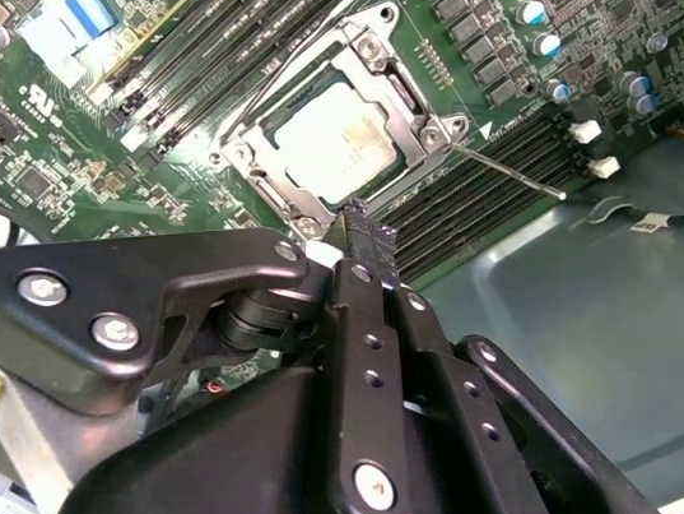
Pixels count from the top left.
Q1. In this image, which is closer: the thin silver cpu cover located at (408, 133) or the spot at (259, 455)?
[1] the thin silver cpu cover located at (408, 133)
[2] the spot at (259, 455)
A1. [2] the spot at (259, 455)

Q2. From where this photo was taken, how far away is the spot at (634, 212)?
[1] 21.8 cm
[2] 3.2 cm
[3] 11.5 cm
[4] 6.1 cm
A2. [1] 21.8 cm

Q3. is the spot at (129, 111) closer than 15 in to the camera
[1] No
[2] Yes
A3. [2] Yes

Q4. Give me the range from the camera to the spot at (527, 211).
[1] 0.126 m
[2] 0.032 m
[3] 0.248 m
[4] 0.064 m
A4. [3] 0.248 m

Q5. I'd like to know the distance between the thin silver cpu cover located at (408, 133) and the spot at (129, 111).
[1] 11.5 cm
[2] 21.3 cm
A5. [1] 11.5 cm

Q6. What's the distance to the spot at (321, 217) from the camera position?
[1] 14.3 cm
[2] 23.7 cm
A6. [2] 23.7 cm

